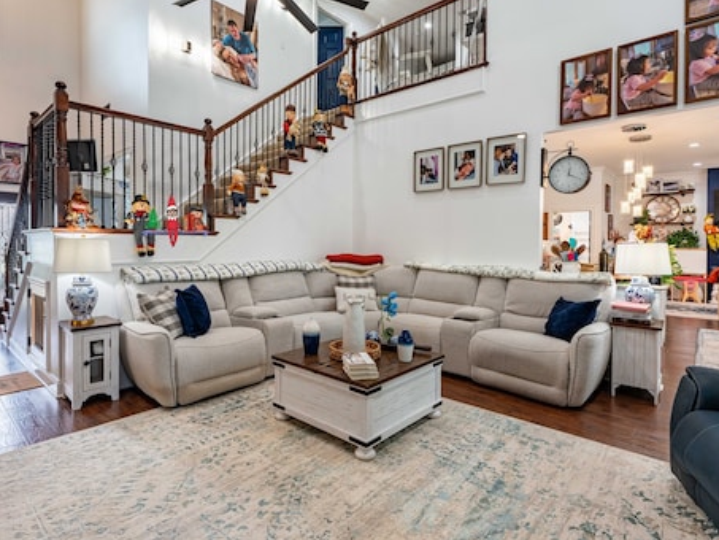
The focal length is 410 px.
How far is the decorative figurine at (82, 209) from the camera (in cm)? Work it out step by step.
Opposite edges: (76, 186), (83, 228)
Physical span: about 36.9 cm
Span in pixels = sqrt((83 - 76)^2 + (228 - 186)^2) = 43 px
Depth = focal length * physical span / span in pixels = 410 * 36.9 / 43 = 351.8 cm
